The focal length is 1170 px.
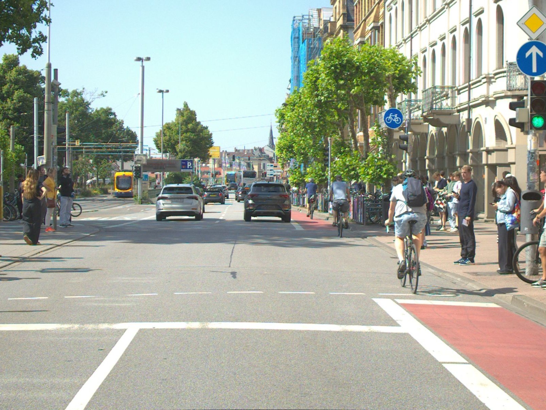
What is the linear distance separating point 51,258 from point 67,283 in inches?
202

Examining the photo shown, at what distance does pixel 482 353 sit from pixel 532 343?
3.06ft

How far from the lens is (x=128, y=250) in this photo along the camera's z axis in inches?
935

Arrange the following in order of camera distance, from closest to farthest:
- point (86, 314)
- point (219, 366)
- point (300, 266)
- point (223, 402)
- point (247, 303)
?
1. point (223, 402)
2. point (219, 366)
3. point (86, 314)
4. point (247, 303)
5. point (300, 266)

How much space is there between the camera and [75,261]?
20.7 metres

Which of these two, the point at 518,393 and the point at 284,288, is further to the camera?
the point at 284,288

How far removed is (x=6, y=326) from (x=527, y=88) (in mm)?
29696

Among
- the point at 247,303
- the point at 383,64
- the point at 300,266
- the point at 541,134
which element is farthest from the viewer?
the point at 383,64

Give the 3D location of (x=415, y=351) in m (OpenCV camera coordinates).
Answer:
(1.29, 1.31, 10.58)

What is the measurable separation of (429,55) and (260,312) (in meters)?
46.2

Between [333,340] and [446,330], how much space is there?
5.60ft

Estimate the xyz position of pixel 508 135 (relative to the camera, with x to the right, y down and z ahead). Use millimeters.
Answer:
(8438, -2480, 41898)

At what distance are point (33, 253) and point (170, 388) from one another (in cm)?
1424

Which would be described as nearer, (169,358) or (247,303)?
(169,358)

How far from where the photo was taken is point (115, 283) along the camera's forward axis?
54.2ft

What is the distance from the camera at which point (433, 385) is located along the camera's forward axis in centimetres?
878

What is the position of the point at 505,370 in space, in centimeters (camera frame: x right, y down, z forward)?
(192, 136, 969)

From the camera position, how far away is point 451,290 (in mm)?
16738

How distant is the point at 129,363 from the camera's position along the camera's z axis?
31.0 ft

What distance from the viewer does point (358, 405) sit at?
7.95 metres

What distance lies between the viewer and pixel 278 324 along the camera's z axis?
12109 mm

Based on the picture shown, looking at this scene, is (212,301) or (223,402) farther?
(212,301)

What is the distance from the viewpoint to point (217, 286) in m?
16.1
